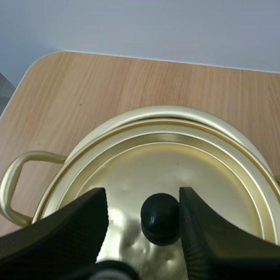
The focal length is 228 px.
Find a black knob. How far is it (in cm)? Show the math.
Pixel: (160, 217)
Edges: (160, 193), (160, 246)
Apparent size = 246 - 193 = 53 px
Actual size ≈ 3.0 cm
Depth = focal length * actual size / apparent size = 228 * 3.0 / 53 = 12.9 cm
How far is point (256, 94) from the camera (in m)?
0.28
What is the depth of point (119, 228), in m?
0.14
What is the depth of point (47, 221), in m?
0.08
